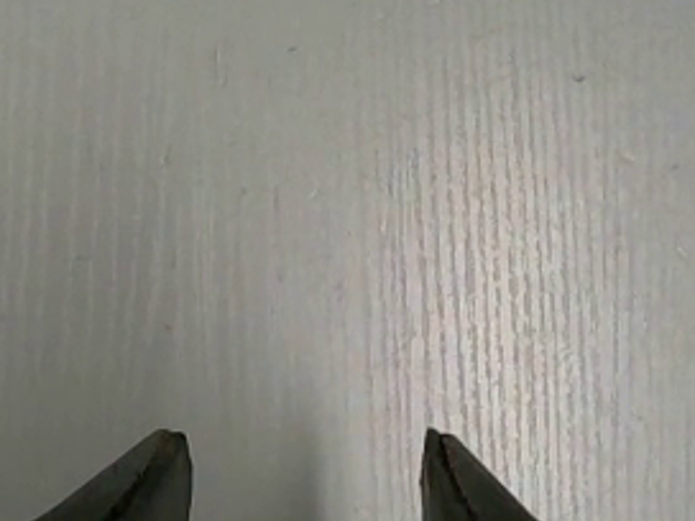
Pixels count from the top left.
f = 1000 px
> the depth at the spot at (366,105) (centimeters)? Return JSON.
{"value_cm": 23.2}
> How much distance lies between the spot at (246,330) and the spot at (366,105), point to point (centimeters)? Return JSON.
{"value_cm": 5.8}
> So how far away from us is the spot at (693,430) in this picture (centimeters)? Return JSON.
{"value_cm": 22.5}
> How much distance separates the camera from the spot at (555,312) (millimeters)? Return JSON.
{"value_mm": 227}
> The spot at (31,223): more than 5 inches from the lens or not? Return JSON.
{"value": true}
